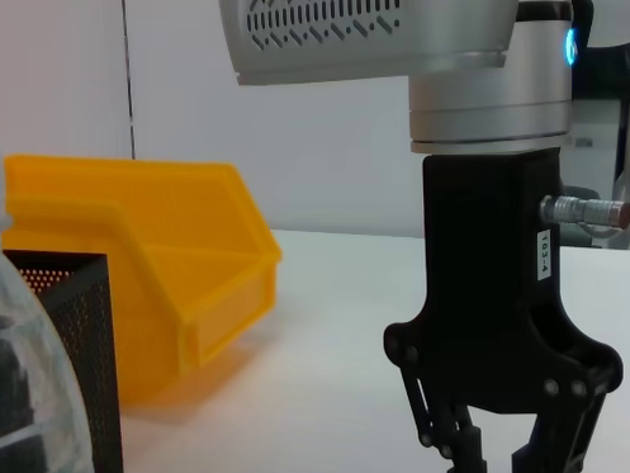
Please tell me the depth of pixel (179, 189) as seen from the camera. 51.3 cm or so.
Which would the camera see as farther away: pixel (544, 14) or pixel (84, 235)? Pixel (84, 235) is further.
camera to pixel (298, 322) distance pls Its depth is about 55.8 cm.
